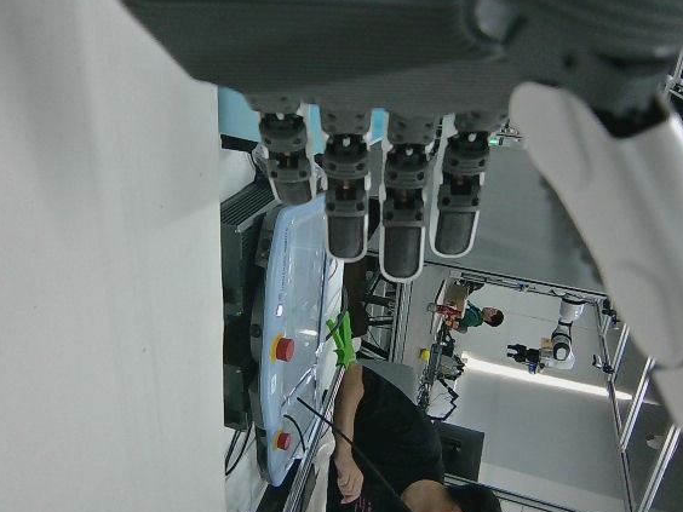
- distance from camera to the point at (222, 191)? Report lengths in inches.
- 27.6 inches from the camera.
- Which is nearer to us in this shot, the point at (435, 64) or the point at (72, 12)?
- It looks like the point at (435, 64) is nearer.
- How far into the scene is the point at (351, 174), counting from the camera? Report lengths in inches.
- Around 8.1 inches.
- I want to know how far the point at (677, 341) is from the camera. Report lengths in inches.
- 3.2 inches or so.
